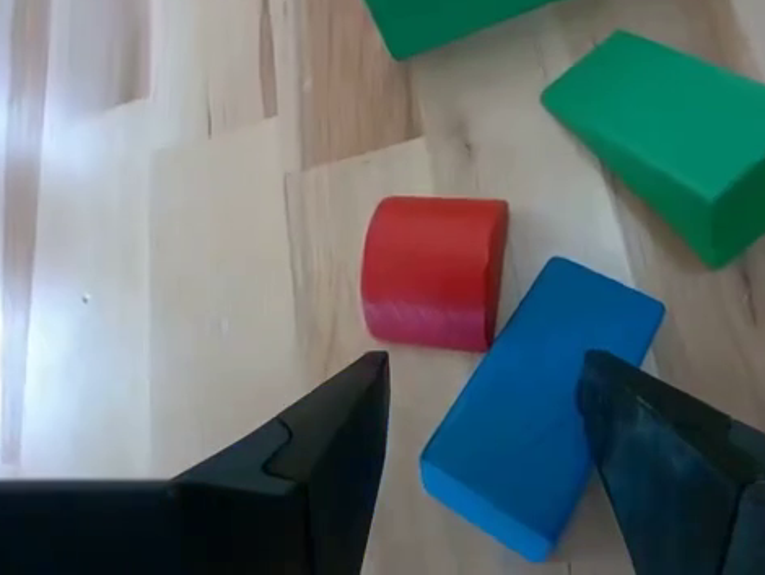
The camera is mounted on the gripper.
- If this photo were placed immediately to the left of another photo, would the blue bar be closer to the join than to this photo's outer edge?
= yes
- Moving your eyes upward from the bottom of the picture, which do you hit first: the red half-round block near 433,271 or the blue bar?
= the blue bar
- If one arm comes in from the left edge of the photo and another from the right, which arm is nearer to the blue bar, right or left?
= right
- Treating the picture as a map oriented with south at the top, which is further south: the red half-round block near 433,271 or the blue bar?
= the red half-round block
